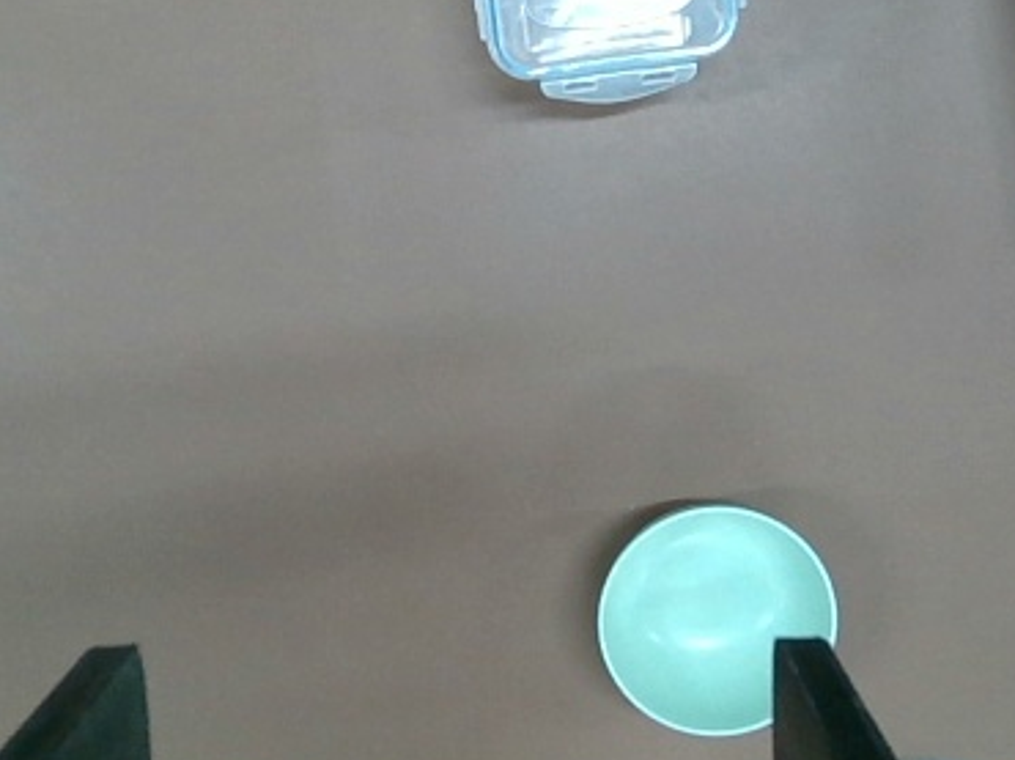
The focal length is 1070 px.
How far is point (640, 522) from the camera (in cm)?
64.3
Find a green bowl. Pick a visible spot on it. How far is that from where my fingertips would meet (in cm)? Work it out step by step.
Where the fingertips would meet: pixel (461, 659), depth ≈ 16.4 cm
Green bowl: pixel (717, 583), depth ≈ 64.2 cm
Ahead = object depth − fingertip depth = 64.2 − 16.4 = 47.8 cm
Right of the fingertips ≈ 12.4 cm
Down from the fingertips ≈ 12.8 cm
Distance = √(ahead² + right² + down²) = √(47.8² + 12.4² + 12.8²) = 51.0 cm
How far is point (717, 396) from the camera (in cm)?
63.6
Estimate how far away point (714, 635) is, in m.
0.643
